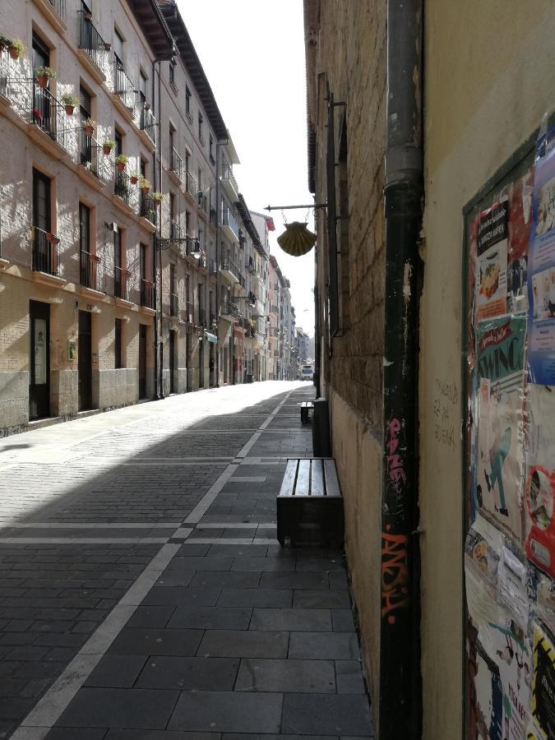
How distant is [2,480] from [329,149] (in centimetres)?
613

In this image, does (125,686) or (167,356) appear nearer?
(125,686)

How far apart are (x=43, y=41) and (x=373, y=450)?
50.5ft

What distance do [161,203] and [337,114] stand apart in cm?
1911

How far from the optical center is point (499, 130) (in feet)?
4.10

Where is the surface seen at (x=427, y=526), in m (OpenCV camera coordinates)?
(0.51, 0.53, 1.98)

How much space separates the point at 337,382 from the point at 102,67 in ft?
50.0

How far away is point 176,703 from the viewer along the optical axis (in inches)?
111

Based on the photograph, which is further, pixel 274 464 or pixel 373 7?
pixel 274 464

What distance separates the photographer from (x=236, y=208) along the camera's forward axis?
145 feet

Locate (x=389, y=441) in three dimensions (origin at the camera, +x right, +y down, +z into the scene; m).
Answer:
(0.41, 0.26, 2.12)

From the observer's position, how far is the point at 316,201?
43.9ft

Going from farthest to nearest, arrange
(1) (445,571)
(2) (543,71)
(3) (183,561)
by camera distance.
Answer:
(3) (183,561)
(1) (445,571)
(2) (543,71)

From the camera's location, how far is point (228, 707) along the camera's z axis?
2775mm

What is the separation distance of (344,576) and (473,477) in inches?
130

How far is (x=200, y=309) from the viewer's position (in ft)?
105

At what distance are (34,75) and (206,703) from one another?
1459 cm

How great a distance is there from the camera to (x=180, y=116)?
27094 millimetres

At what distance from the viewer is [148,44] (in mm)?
22016

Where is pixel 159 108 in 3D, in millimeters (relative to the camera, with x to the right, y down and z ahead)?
(-4822, -10632, 23562)

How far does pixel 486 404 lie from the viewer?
1.30 m

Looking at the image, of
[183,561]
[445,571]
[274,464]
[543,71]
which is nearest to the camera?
[543,71]

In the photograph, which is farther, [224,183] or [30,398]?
[224,183]
